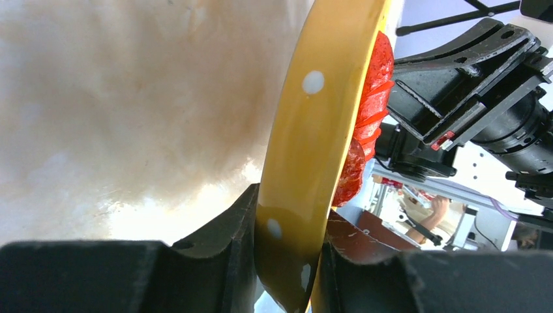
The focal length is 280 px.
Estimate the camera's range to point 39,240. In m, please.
0.106 meters

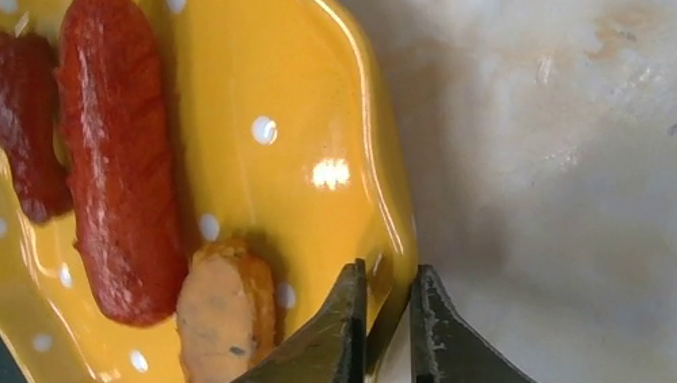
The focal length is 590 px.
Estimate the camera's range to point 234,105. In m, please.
0.168 meters

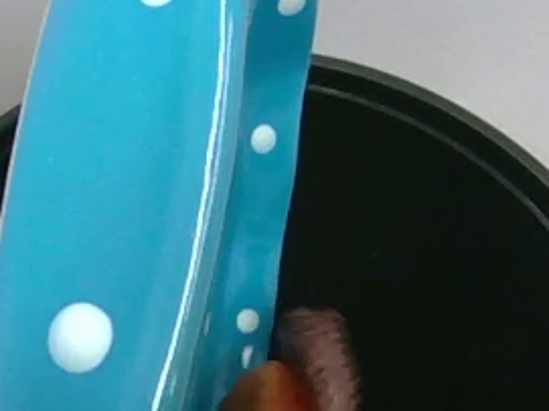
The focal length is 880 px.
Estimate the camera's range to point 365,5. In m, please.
0.573 meters

